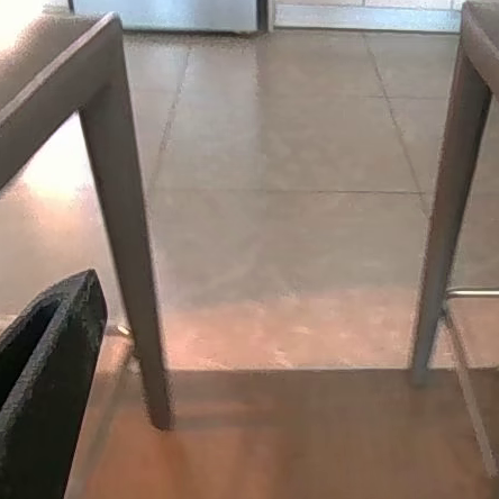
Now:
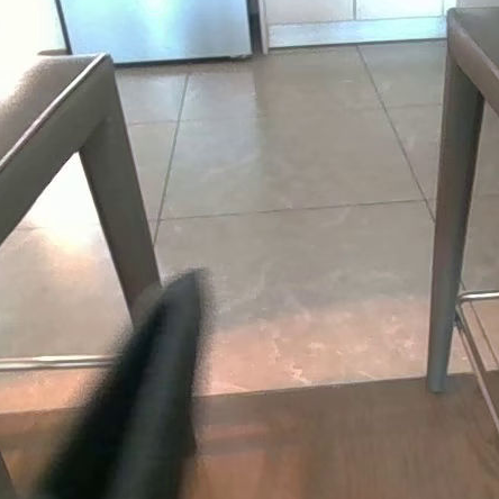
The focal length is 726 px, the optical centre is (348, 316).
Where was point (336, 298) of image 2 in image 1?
[324, 283]
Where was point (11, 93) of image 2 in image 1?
[13, 46]
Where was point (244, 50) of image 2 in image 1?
[249, 26]
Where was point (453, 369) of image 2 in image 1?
[435, 363]
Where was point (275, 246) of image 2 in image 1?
[267, 226]
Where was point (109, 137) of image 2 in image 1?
[111, 101]
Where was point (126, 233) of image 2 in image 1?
[120, 200]
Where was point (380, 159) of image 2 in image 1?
[378, 148]
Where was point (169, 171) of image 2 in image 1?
[165, 142]
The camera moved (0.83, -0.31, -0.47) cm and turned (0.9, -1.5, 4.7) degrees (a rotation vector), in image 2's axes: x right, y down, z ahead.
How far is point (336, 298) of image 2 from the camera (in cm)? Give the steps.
Match in image 1: (324, 283)
Lens distortion: small
With the camera's turn undone = (324, 283) rotated by (-0.9, 1.5, -4.7) degrees = (341, 296)
Parallax in x = 341 - 336 = 5 px, too small to triangulate
Depth by eye ≈ 134.1 cm
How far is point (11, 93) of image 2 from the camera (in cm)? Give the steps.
Match in image 1: (13, 46)
Lens distortion: too large to triangulate
Depth by eye ≈ 61.9 cm
